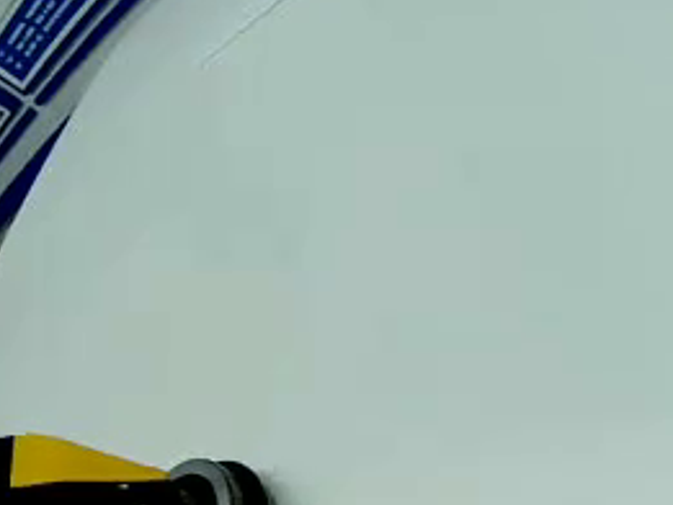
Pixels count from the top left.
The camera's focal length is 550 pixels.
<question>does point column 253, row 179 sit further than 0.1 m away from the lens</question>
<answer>yes</answer>
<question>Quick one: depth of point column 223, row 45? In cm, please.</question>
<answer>Looking through the camera, point column 223, row 45 is about 44.0 cm away.</answer>
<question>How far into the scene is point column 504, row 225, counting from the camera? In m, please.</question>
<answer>Point column 504, row 225 is at a depth of 0.148 m.</answer>
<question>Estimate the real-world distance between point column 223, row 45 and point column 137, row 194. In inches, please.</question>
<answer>distance from point column 223, row 45 to point column 137, row 194 is roughly 6.4 in</answer>
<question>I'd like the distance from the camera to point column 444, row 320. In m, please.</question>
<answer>Point column 444, row 320 sits 0.143 m from the camera.</answer>
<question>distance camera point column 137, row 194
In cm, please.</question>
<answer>The depth of point column 137, row 194 is 36.7 cm.</answer>
